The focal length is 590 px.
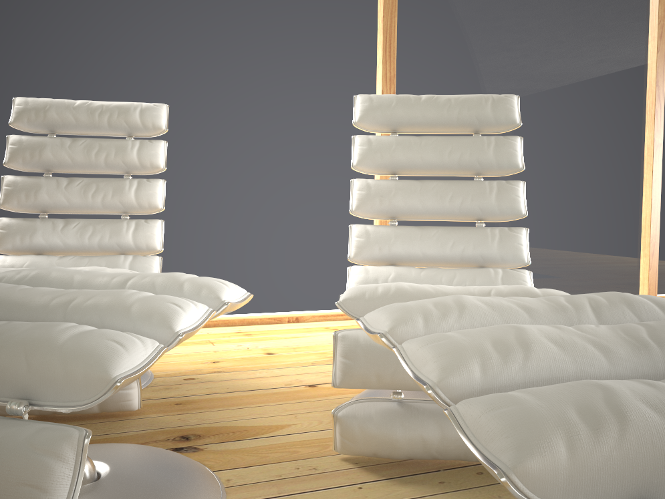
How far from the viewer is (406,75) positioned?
3092 millimetres

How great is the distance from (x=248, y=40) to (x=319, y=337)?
1.43 metres

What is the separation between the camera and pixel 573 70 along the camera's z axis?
3.47 m

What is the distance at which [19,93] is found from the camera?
2.47 metres

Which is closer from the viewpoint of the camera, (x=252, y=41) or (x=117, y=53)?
(x=117, y=53)

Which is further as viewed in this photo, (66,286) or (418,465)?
(418,465)

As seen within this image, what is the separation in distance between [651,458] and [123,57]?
261 centimetres

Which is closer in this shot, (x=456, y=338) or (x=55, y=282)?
(x=456, y=338)

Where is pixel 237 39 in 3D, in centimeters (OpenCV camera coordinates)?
(-45, -99, 277)

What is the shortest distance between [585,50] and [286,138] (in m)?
1.94

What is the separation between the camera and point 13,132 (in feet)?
8.11

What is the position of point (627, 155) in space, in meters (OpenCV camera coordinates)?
(1.82, -0.58, 3.66)

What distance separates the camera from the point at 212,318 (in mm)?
1069

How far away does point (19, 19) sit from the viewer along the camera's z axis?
8.03 ft

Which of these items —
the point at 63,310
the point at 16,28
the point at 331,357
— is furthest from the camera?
the point at 16,28

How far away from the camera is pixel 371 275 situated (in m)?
1.80

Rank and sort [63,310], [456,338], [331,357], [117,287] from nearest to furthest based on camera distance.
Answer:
[456,338]
[63,310]
[117,287]
[331,357]

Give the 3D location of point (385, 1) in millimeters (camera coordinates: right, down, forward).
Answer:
(270, -1273, 2998)

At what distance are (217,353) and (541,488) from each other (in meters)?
1.90

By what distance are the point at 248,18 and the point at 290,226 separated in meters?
1.01

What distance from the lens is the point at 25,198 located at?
2072 millimetres

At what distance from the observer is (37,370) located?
788 mm

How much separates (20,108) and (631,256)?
136 inches
